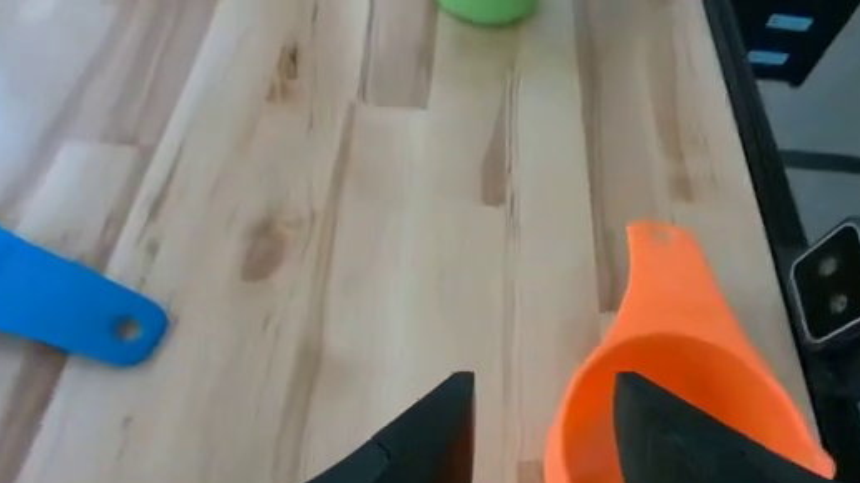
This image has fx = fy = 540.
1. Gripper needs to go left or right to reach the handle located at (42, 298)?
Pretty sure it's left.
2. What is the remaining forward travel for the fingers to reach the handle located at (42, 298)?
About 9.9 centimetres, forward only.
